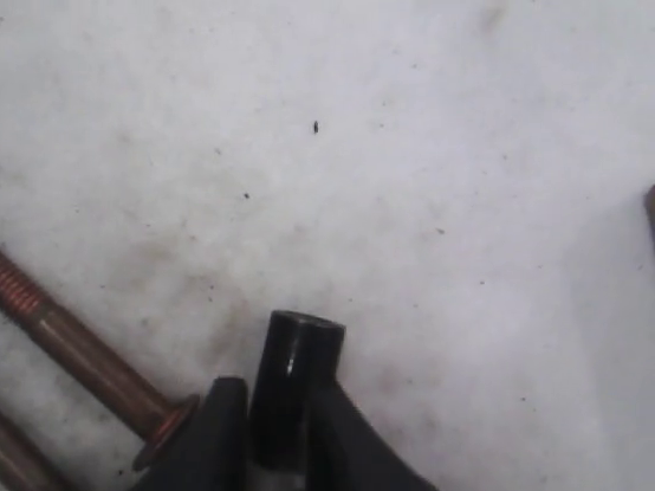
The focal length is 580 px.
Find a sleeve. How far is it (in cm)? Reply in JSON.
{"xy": [297, 368], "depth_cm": 12.3}
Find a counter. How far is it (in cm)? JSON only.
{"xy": [466, 178], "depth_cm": 14.7}
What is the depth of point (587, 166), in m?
0.152
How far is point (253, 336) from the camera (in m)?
0.139
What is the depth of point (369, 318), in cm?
14.3
